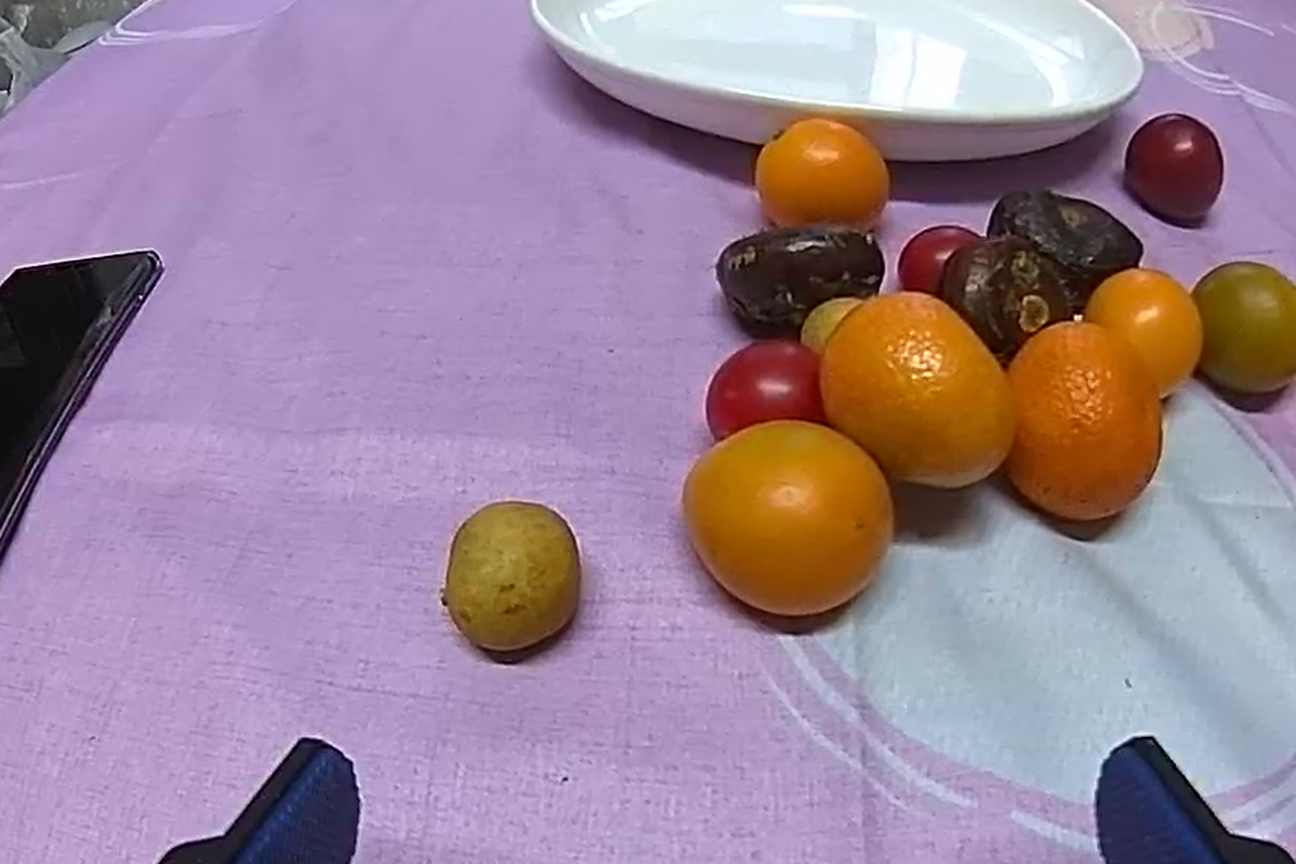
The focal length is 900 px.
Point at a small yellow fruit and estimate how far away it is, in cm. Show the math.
Position in the image: (514, 569)
Edge pixels: (511, 502), (511, 652)
Apparent size = 652 - 502 = 150 px
Physical size ≈ 2.9 cm
Distance = focal length * physical size / apparent size = 900 * 2.9 / 150 = 17.4 cm
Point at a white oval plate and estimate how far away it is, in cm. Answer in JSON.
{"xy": [733, 28], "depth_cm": 36.8}
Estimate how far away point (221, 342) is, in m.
0.227
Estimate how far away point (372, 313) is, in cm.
23.6
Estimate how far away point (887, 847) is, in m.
0.150
